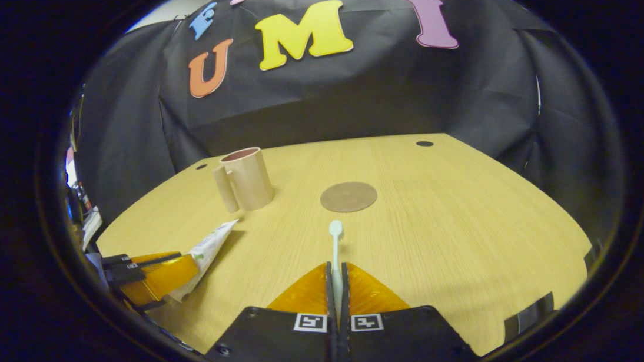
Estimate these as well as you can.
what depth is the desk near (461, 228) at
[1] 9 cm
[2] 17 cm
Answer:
[2] 17 cm
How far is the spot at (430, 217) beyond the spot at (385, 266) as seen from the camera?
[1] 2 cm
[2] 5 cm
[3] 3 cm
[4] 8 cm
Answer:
[2] 5 cm
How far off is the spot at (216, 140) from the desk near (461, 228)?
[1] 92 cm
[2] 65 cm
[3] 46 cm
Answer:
[1] 92 cm
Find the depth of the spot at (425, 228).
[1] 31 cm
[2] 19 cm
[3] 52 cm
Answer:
[2] 19 cm
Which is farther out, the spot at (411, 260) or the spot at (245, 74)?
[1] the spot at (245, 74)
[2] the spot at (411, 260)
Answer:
[1] the spot at (245, 74)
